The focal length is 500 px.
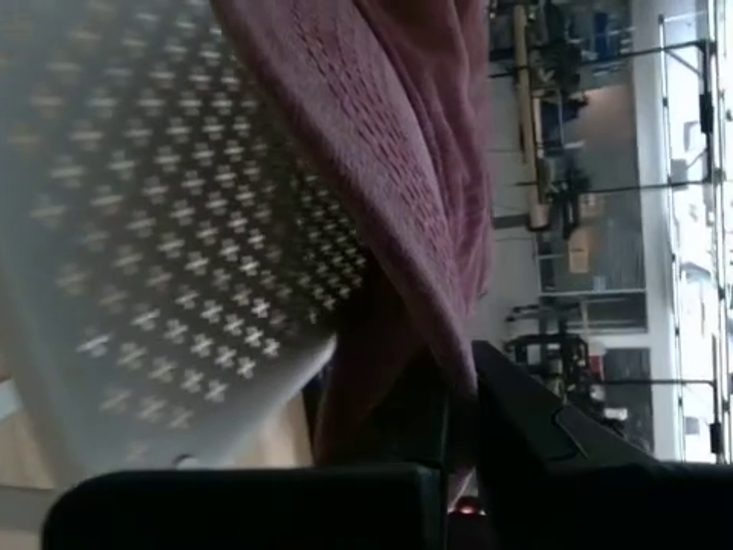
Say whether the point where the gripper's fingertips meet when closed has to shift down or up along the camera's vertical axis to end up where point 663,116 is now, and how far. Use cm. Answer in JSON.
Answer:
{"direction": "up", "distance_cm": 111.7}

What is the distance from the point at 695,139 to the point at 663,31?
2.510 feet

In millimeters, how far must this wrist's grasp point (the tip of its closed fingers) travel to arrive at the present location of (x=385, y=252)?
35

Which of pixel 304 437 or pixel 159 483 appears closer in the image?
pixel 159 483

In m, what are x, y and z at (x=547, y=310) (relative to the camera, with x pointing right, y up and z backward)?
(1.349, -0.268, -3.588)

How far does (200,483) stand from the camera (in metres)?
0.037

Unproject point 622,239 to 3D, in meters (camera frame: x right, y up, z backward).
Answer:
(1.853, 0.260, -3.435)

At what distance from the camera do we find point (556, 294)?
357.0 centimetres

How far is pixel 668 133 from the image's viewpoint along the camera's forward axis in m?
3.261

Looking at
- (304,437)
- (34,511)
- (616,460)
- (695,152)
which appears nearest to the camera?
(616,460)

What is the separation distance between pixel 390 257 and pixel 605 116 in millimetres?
3829

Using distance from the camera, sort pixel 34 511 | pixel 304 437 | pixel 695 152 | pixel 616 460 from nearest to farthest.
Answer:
pixel 616 460 → pixel 34 511 → pixel 304 437 → pixel 695 152

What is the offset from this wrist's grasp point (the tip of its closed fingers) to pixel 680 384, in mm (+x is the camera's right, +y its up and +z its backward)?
(2293, -788, -3335)

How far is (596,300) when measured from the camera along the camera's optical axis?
11.544 feet

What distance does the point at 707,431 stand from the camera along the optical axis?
345.1 centimetres

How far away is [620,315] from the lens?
11.481 ft

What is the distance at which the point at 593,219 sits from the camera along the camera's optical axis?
136.20 inches

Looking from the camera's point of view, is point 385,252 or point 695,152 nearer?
point 385,252

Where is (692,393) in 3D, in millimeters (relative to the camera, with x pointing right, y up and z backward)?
(2403, -875, -3431)

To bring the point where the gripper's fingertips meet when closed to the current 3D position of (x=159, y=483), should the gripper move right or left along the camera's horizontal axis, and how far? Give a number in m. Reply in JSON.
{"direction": "left", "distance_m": 0.036}

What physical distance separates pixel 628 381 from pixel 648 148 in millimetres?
1694

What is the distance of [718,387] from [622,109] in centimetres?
214.0

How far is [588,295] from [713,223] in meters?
1.004

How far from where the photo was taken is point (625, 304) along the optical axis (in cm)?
348.9

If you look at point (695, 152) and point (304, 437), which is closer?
point (304, 437)

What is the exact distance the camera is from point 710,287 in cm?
337.3
